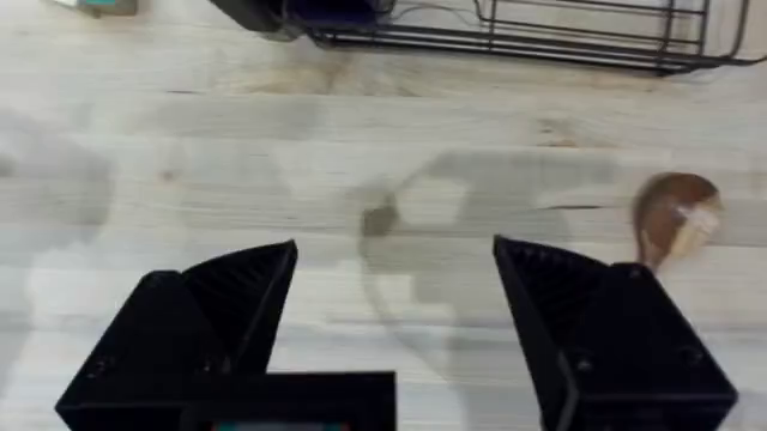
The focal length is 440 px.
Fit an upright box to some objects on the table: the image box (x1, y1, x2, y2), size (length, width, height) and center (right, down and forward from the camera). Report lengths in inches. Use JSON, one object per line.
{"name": "brown wooden spoon", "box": [633, 172, 724, 272], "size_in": [3.5, 2.5, 1.1], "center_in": [10.7, 0.3, 16.0]}

